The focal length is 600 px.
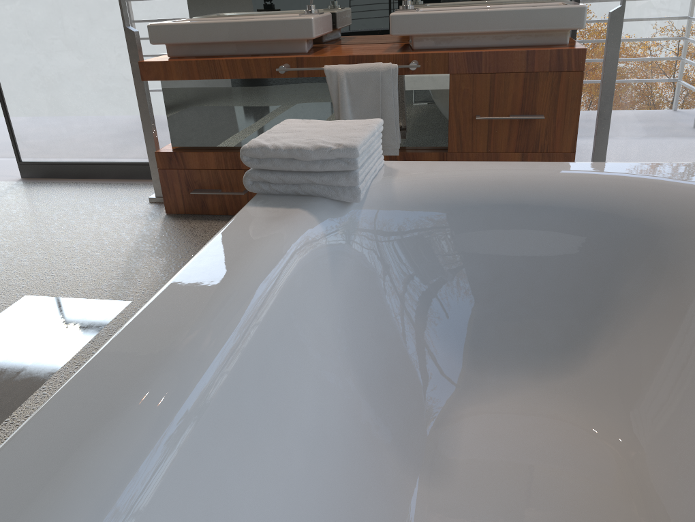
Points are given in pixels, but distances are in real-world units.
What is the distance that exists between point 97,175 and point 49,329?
1799mm

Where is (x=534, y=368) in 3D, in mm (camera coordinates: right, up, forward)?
(463, -265, 1498)

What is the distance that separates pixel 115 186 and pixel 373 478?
2724 mm

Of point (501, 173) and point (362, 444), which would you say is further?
point (501, 173)

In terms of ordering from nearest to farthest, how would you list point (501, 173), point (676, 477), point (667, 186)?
point (676, 477) → point (667, 186) → point (501, 173)

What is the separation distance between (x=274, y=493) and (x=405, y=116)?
193 cm

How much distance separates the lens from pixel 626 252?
4.76 feet

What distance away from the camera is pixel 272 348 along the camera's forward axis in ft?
3.40

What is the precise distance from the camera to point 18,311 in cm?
208

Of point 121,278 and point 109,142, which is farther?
point 109,142

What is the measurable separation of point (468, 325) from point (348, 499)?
0.62 metres

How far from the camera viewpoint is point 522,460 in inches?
51.0

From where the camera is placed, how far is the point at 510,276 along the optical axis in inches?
61.3

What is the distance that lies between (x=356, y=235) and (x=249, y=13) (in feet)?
6.22

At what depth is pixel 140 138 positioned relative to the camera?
27.4 ft

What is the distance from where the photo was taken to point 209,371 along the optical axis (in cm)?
86

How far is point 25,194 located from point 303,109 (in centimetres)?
177

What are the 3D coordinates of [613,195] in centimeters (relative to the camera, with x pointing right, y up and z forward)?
(65, 16, 147)

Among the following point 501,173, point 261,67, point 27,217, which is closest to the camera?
point 501,173

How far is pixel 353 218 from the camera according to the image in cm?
146

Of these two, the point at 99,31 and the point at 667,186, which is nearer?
the point at 667,186

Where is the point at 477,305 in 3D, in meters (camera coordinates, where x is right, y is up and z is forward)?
(0.34, -0.11, 1.56)

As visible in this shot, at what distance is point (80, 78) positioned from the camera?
18.5 ft
